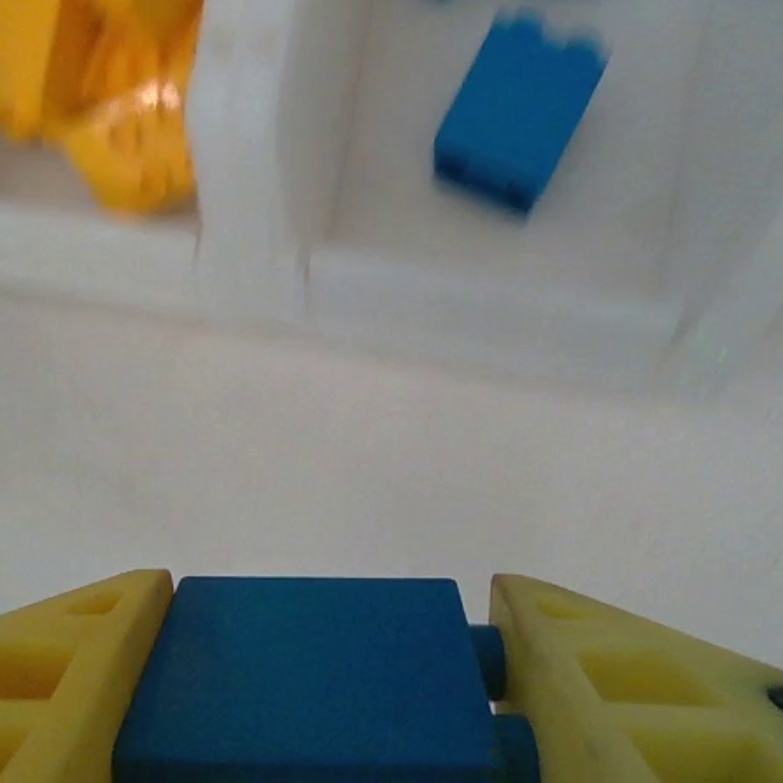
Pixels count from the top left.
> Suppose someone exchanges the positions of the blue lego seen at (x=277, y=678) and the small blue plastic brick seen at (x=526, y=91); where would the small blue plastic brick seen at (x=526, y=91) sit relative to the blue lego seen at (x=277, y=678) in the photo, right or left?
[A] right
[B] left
[B]
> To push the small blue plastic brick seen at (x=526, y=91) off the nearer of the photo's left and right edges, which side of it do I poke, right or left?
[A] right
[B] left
[B]
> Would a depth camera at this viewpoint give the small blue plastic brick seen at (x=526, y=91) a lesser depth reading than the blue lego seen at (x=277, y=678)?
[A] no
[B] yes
[A]
